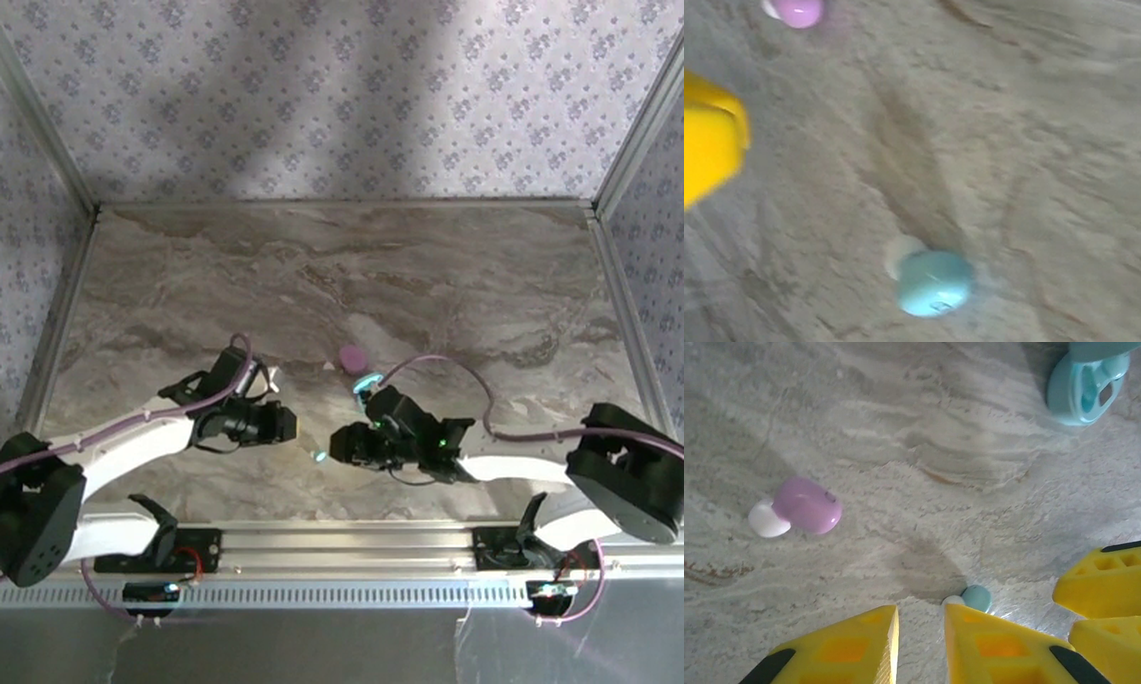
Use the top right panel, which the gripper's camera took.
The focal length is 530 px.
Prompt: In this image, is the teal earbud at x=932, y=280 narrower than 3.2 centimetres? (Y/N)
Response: Y

